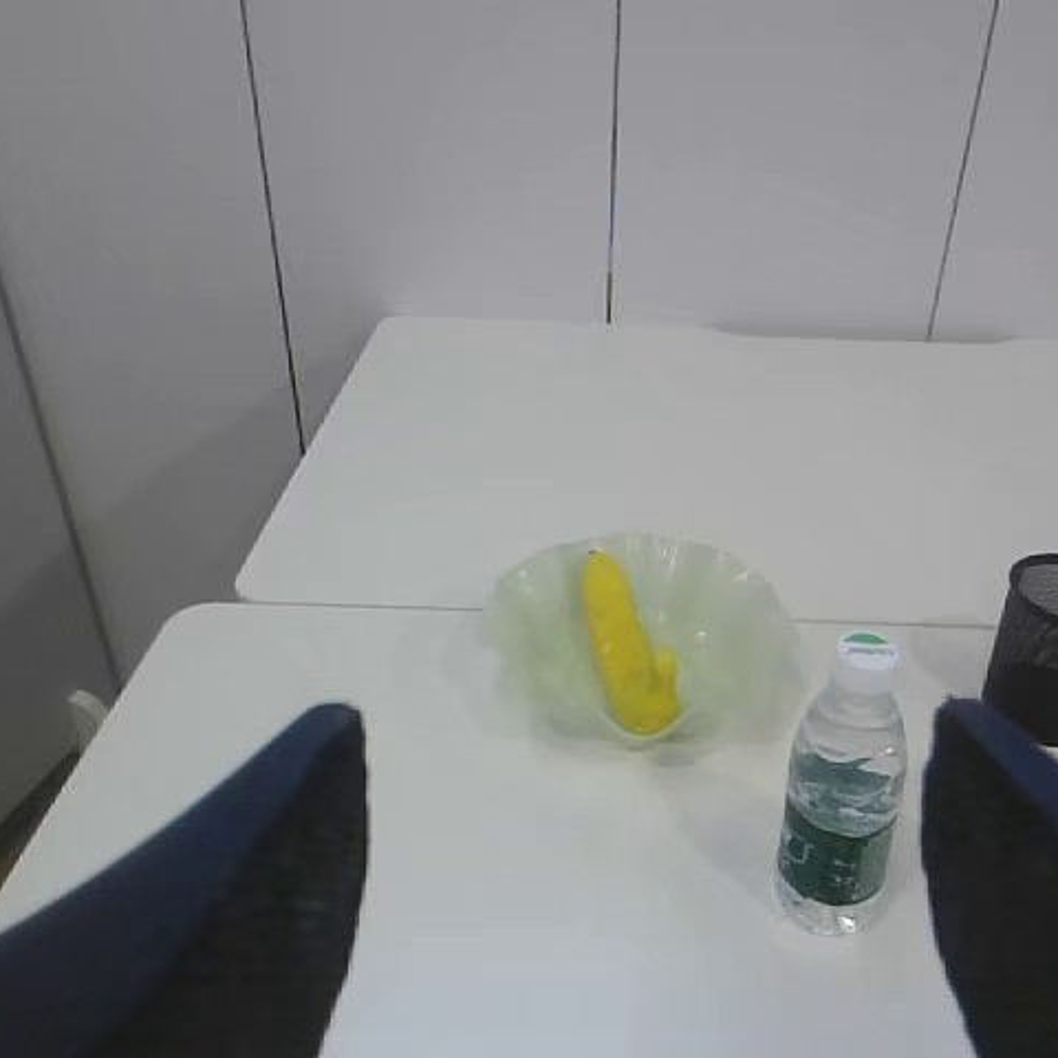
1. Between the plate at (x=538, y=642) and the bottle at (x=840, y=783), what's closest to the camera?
The bottle
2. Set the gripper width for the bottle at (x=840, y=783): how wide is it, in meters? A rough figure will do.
0.06 m
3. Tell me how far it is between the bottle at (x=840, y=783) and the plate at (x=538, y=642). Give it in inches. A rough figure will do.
11 in
